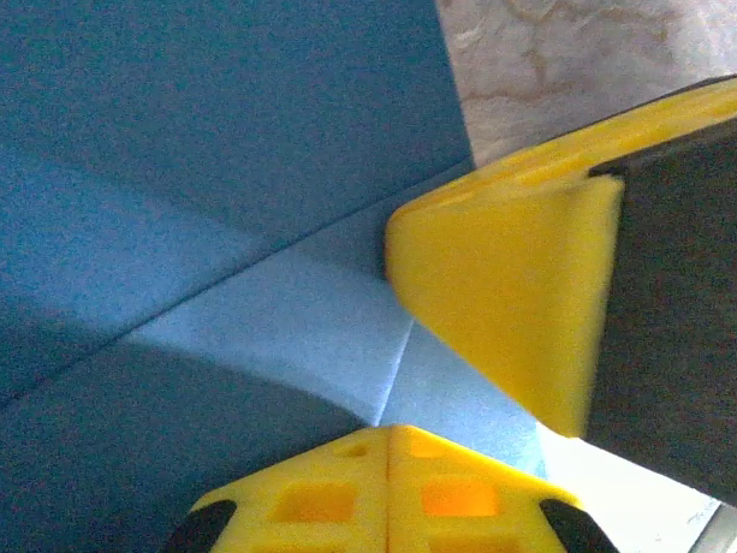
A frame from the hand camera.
Input: What's the depth of point (719, 227) in this frame, in inches? Round it. Reply in plain English.
Output: Point (719, 227) sits about 2 inches away.
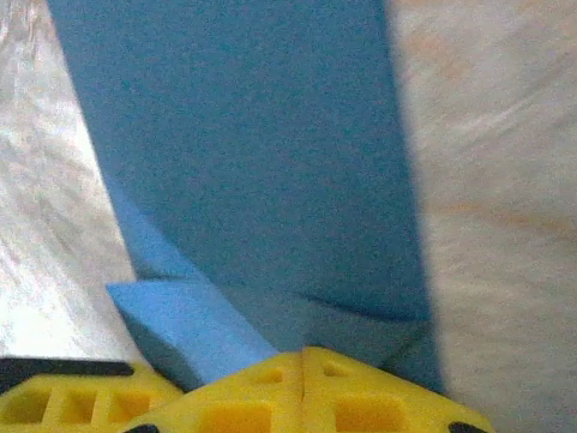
Input: What's the depth of point (64, 272) in this frame, in inches? Round it. Reply in plain English.
Output: Point (64, 272) sits about 8 inches away.
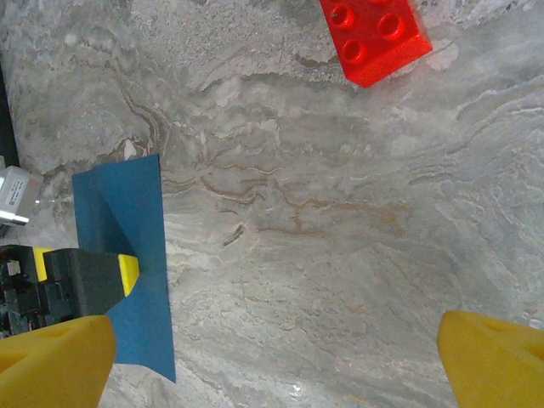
Input: What's the depth of point (74, 280) in this frame, in inches? Round it. Reply in plain English.
Output: Point (74, 280) sits about 9 inches away.
